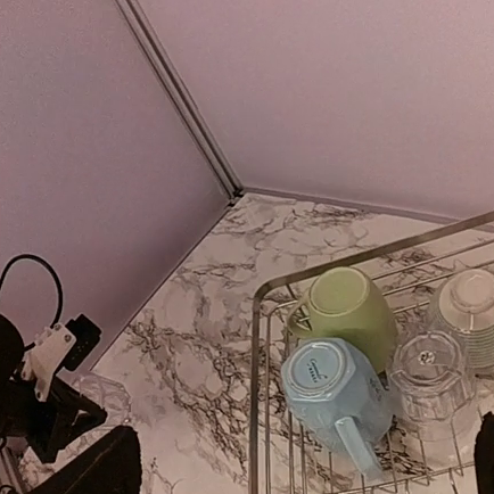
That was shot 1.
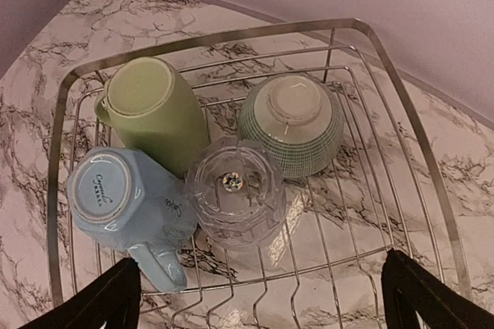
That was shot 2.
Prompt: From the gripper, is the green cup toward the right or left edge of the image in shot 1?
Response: right

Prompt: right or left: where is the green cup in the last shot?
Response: left

